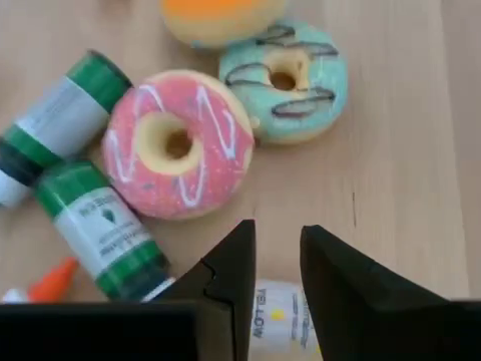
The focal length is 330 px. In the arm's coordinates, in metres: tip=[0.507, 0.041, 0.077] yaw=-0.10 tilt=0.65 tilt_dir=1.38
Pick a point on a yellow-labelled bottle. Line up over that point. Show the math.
Yellow-labelled bottle: at (276, 307)
Going straight down, the gripper lands at: (257, 252)
Offset right in the picture ≈ 0.006 m
Offset up in the picture ≈ -0.028 m
Picture right, in the arm's axes = (cos(yaw), sin(yaw)) = (cos(-0.10), sin(-0.10)) = (0.995, -0.100)
Picture up, in the arm's axes = (-sin(yaw), cos(yaw)) = (0.100, 0.995)
Move = offset right · picture right + offset up · picture up = 0.006 · (0.995, -0.100) + (-0.028) · (0.100, 0.995) = (0.003, -0.028) m
Target = tip + move = (0.507, 0.041) + (0.003, -0.028) = (0.510, 0.013) m
Length of the move = √(0.003² + (-0.028)²) = 0.028 m
Lined up before the move (within 0.02 m)? 0.028 ≥ 0.02, so no
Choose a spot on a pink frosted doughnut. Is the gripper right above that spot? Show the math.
Pink frosted doughnut: at (177, 143)
Going straight down, the gripper lands at: (257, 252)
Offset right in the picture ≈ -0.047 m
Offset up in the picture ≈ 0.059 m
Picture right, in the arm's axes = (cos(yaw), sin(yaw)) = (cos(-0.10), sin(-0.10)) = (0.995, -0.100)
Picture up, in the arm's axes = (-sin(yaw), cos(yaw)) = (0.100, 0.995)
Move = offset right · picture right + offset up · picture up = -0.047 · (0.995, -0.100) + 0.059 · (0.100, 0.995) = (-0.041, 0.063) m
Target = tip + move = (0.507, 0.041) + (-0.041, 0.063) = (0.466, 0.104) m
Length of the move = √((-0.041)² + 0.063²) = 0.075 m
Lined up (within 0.02 m)? 0.075 ≥ 0.02, so no
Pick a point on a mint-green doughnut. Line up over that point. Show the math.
Mint-green doughnut: at (283, 81)
Going straight down, the gripper lands at: (257, 252)
Offset right in the picture ≈ 0.016 m
Offset up in the picture ≈ 0.108 m
Picture right, in the arm's axes = (cos(yaw), sin(yaw)) = (cos(-0.10), sin(-0.10)) = (0.995, -0.100)
Picture up, in the arm's axes = (-sin(yaw), cos(yaw)) = (0.100, 0.995)
Move = offset right · picture right + offset up · picture up = 0.016 · (0.995, -0.100) + 0.108 · (0.100, 0.995) = (0.027, 0.106) m
Target = tip + move = (0.507, 0.041) + (0.027, 0.106) = (0.534, 0.147) m
Length of the move = √(0.027² + 0.106²) = 0.109 m
Lined up before the move (within 0.02 m)? 0.109 ≥ 0.02, so no
